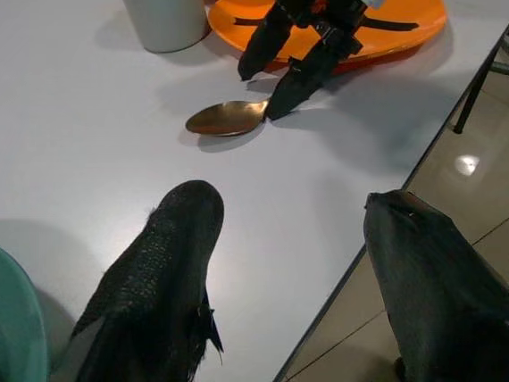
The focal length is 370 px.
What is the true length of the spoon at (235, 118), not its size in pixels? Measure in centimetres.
That's around 6.2 centimetres.
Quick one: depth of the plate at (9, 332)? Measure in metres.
Approximately 0.187 metres.
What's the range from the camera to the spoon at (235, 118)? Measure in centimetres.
Close to 29.3 centimetres.
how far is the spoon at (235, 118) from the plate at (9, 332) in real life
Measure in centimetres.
I'd say 19.6 centimetres.
